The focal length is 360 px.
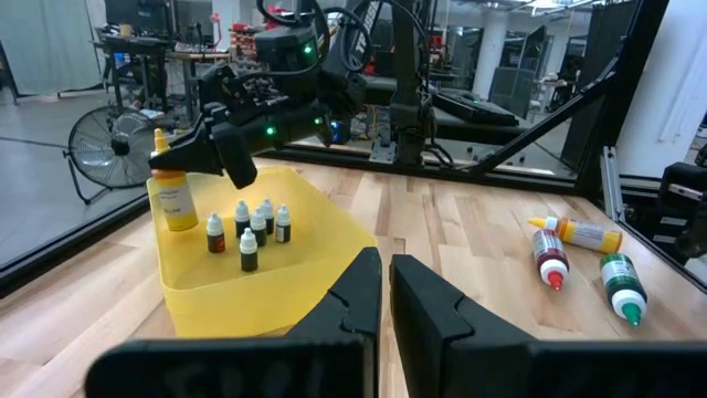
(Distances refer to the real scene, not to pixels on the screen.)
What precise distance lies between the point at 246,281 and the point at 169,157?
0.203 m

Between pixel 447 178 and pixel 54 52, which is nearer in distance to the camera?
pixel 447 178

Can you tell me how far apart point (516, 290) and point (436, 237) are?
15.6cm

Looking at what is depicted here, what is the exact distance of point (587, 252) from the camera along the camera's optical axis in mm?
592

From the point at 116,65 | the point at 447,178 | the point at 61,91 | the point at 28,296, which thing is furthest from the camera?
the point at 61,91

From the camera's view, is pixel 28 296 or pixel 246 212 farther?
pixel 246 212

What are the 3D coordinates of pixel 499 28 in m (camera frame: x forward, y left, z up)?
(3.866, -1.560, 1.898)

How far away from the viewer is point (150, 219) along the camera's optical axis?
565 mm

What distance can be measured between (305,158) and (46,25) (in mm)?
4791

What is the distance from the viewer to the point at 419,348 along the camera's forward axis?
0.245ft

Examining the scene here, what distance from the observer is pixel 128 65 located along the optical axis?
3579 mm

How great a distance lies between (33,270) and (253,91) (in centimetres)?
34.5

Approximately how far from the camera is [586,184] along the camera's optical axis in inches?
33.00

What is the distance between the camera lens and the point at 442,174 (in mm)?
892

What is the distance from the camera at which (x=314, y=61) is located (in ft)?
1.317

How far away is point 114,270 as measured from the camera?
0.449 meters

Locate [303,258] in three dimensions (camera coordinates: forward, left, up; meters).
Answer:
(0.515, 0.077, -0.080)
